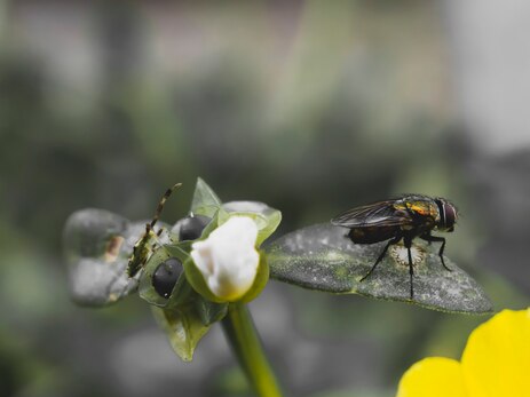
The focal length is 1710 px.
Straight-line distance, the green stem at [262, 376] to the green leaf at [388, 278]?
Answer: 0.011 metres
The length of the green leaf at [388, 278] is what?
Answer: 0.016 metres
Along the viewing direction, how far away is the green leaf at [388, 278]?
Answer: 0.121 metres
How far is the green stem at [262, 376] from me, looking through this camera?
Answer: 0.121 metres
